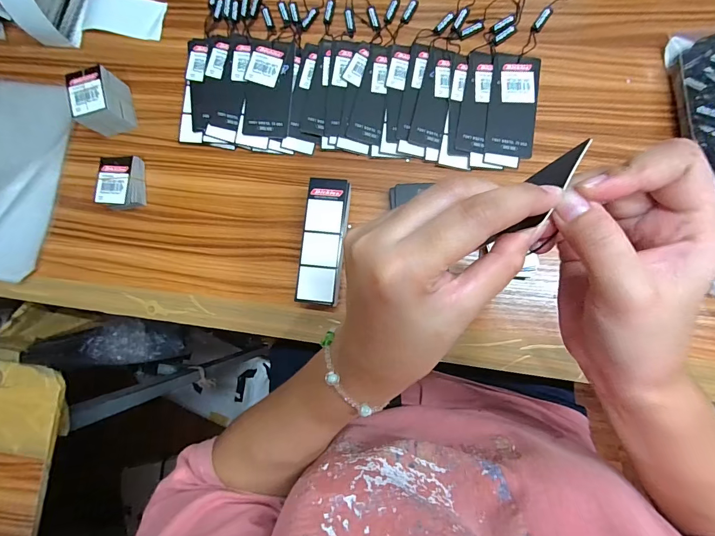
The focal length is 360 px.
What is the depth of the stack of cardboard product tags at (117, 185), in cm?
39.6
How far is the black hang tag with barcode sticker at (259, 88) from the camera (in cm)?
40.0
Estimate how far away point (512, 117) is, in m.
0.370
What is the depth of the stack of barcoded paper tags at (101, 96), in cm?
39.6
